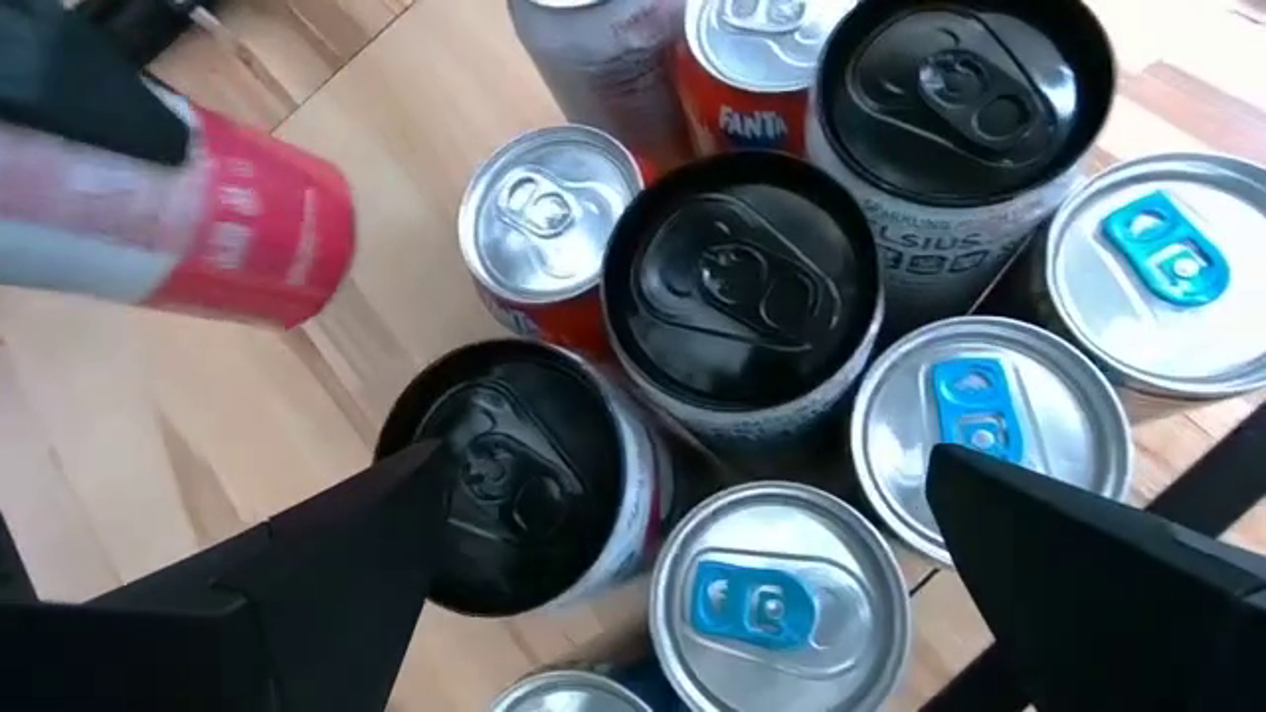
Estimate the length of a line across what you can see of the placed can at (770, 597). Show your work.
Actual size ≈ 5.2 cm
Edges: (651, 597), (906, 597)
Size in the image = 906 − 651 = 255 px
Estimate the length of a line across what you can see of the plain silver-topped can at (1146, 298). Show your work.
Actual size ≈ 5.6 cm
Edges: (1146, 159), (1146, 418)
Size in the image = 418 − 159 = 259 px
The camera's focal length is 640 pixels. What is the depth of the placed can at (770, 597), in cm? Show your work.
Distance from the camera = focal length × actual size / size in the image = 640 × 5.2 / 255 = 13.1 cm
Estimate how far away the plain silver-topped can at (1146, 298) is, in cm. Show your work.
Distance from the camera = focal length × actual size / size in the image = 640 × 5.6 / 259 = 13.8 cm
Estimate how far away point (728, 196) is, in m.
0.132
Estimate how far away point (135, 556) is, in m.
0.379
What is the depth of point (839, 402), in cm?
13.5
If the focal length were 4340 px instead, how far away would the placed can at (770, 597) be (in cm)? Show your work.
Distance from the camera = focal length × actual size / size in the image = 4340 × 5.2 / 255 = 88.5 cm
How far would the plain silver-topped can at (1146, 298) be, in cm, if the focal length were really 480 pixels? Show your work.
Distance from the camera = focal length × actual size / size in the image = 480 × 5.6 / 259 = 10.4 cm
